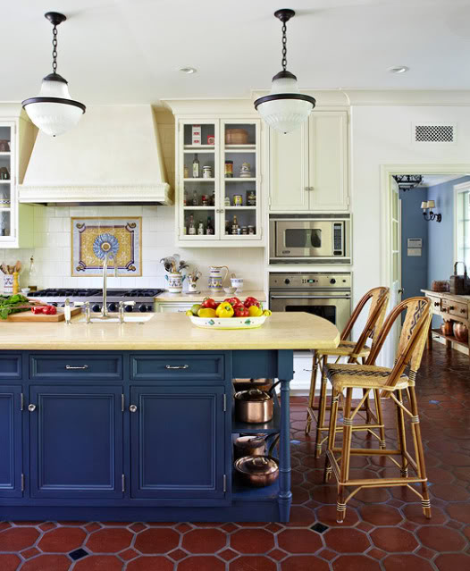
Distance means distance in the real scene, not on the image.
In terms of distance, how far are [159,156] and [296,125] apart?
2355 millimetres

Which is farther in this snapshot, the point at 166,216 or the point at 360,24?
the point at 166,216

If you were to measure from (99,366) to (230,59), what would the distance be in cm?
271

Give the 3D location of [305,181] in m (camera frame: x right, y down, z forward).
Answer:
(0.66, -0.98, 4.91)

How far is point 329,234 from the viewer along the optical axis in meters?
4.91

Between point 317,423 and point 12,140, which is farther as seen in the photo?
point 12,140

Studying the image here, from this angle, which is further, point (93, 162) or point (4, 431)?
point (93, 162)

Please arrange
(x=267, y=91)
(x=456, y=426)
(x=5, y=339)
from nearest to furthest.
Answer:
(x=5, y=339) → (x=456, y=426) → (x=267, y=91)

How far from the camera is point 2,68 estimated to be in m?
4.21

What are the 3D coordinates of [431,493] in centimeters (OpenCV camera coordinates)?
(108, 114, 287)

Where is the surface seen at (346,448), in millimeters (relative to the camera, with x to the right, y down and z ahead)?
(555, 812, 2602)

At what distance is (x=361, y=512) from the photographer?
8.73 ft

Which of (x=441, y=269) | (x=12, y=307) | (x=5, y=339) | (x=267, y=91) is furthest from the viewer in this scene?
(x=441, y=269)

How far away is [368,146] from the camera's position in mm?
4836

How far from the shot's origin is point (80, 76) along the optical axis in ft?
14.3

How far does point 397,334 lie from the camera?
5270 mm

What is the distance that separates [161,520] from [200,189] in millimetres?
3355

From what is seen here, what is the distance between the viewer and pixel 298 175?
4.91 meters

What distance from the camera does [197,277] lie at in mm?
5398

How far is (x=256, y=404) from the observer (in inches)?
103

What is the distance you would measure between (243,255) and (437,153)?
2127mm

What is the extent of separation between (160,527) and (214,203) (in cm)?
326

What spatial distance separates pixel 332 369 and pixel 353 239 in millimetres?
2293
